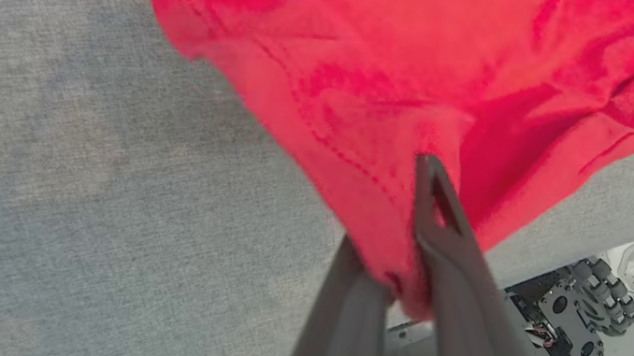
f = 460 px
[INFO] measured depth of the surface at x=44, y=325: 20.4 centimeters
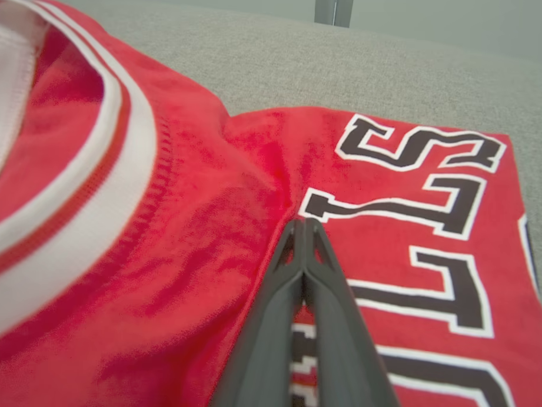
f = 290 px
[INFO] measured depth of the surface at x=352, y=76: 20.2 centimeters
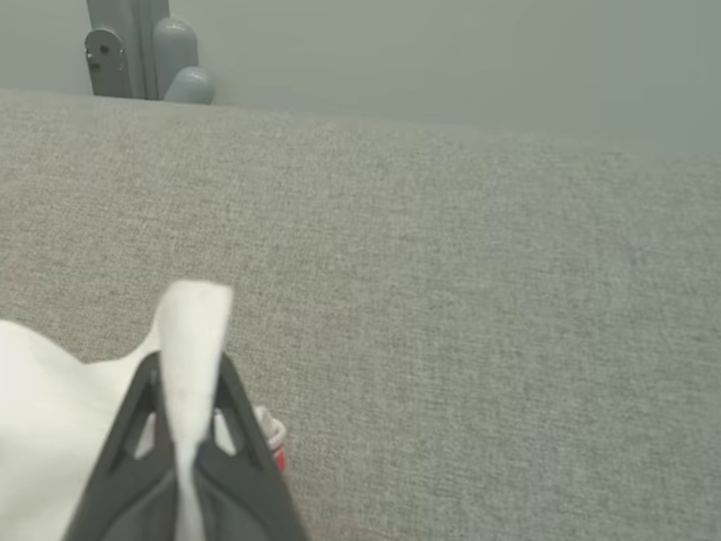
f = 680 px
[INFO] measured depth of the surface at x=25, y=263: 22.5 centimeters
